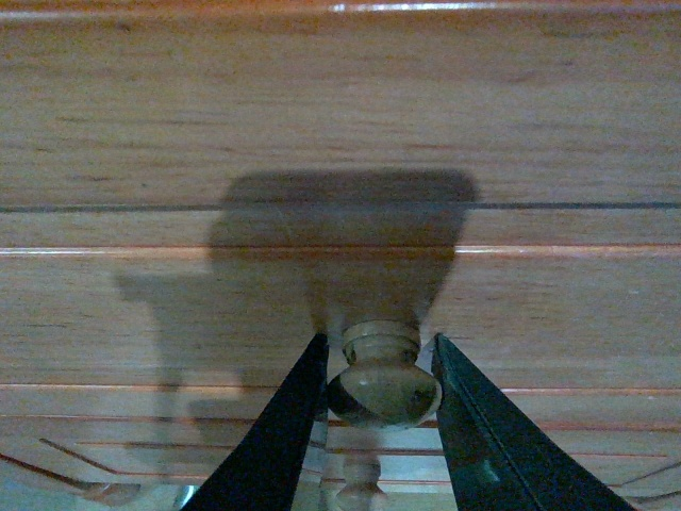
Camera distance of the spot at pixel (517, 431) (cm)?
6.9 cm
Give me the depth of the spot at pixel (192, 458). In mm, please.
207 mm
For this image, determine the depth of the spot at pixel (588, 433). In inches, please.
6.2 in
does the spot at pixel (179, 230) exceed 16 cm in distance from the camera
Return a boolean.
false
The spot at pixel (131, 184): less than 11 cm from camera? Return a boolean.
true
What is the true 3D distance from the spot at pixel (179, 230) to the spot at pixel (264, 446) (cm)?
3.7 cm
